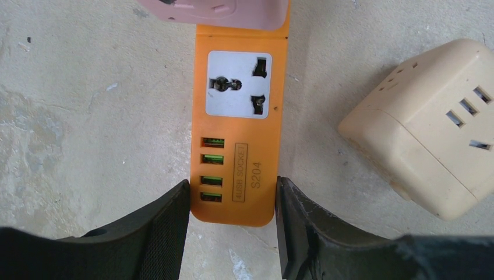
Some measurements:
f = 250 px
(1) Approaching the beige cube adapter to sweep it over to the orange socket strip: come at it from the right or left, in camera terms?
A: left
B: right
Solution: B
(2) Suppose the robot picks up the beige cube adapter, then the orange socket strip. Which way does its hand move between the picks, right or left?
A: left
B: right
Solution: A
